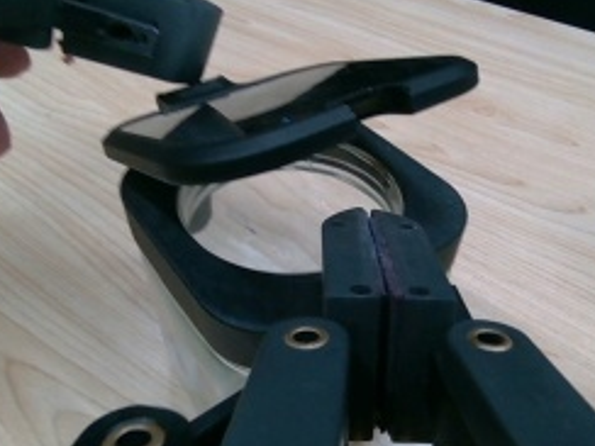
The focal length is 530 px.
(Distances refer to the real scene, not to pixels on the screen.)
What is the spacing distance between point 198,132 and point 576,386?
15.9cm

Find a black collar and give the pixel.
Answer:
(184,264)

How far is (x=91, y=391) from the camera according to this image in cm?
18.5

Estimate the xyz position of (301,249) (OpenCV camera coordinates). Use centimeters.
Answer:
(0.2, 1.2, 23.6)

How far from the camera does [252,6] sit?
17.60 inches

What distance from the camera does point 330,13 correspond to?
0.438m

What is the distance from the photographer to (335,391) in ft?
0.202

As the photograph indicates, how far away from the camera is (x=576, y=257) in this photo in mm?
233

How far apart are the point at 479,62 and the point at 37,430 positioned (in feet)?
1.144

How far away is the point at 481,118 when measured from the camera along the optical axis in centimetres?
32.0

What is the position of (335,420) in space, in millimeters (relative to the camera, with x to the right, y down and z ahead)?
(4, 21, 57)

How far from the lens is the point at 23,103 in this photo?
0.326 meters

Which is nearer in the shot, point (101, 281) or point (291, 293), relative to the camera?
point (291, 293)

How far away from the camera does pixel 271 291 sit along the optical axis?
0.092 m

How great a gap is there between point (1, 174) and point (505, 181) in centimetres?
25.9

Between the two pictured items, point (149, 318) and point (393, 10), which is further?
point (393, 10)

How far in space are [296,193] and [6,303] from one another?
0.134 metres

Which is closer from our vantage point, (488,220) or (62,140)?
(488,220)
